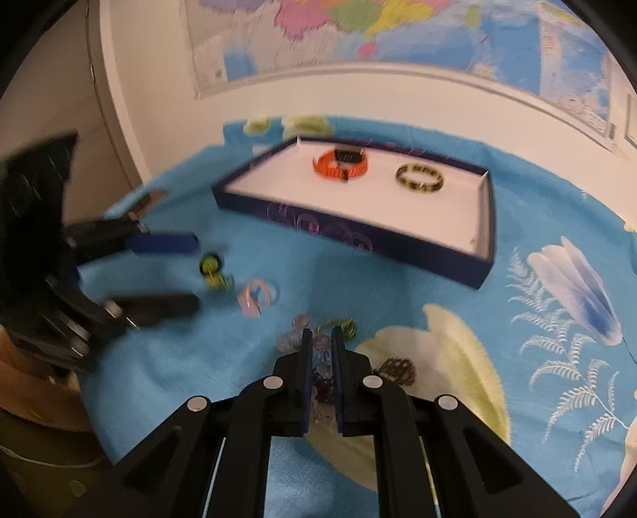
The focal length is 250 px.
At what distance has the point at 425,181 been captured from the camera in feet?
0.882

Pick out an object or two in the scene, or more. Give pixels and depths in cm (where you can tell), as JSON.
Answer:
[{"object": "orange watch", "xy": [339, 163]}, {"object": "dark bead bracelet", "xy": [398, 369]}, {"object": "navy tray", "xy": [358, 238], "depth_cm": 19.5}, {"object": "mottled bangle", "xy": [420, 177]}, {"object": "green ring", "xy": [210, 262]}, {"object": "clear bead bracelet", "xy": [319, 343]}]

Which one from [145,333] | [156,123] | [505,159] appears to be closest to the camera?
[145,333]

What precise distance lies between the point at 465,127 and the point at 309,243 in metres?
0.313

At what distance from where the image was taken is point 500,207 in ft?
0.749

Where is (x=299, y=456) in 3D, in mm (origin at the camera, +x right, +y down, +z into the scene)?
(-11, 97, 104)

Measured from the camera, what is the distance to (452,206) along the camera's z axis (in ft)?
0.762

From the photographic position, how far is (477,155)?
0.909ft

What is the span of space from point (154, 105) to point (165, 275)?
0.912 metres

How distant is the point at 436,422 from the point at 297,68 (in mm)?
525

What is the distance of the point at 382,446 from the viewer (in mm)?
54

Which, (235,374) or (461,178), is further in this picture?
(461,178)

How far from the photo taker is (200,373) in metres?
0.142

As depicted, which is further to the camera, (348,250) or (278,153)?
(278,153)

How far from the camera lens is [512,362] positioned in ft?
0.390

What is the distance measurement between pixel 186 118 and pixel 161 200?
493 millimetres

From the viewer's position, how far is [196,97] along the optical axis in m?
0.503

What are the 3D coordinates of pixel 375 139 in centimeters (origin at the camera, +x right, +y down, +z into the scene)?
(9.3, -22.5, 35.3)
